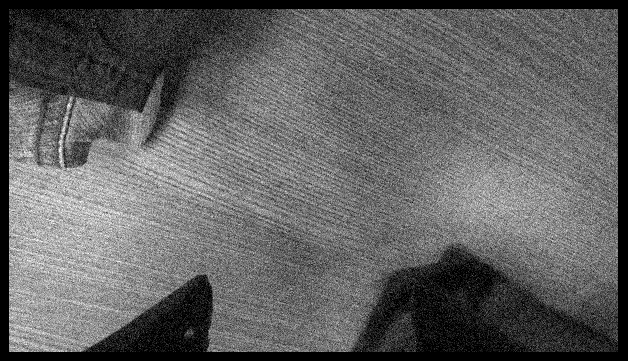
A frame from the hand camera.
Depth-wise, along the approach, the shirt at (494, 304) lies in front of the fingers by 9 cm.
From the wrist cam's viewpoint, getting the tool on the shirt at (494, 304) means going down.
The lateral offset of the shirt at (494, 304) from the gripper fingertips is 13 cm to the right.
